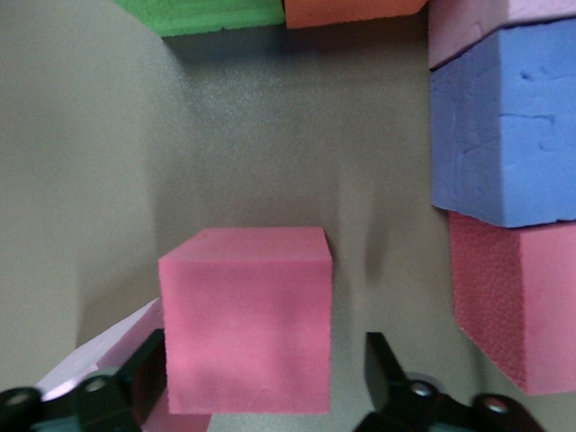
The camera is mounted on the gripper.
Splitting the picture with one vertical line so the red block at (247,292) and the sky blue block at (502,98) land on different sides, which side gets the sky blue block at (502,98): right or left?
right
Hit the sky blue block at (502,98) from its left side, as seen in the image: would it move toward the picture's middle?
no
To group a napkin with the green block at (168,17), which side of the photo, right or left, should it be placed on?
left
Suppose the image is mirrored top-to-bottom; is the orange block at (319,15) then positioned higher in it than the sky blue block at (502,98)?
no
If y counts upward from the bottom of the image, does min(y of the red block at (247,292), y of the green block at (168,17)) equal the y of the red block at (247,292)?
yes
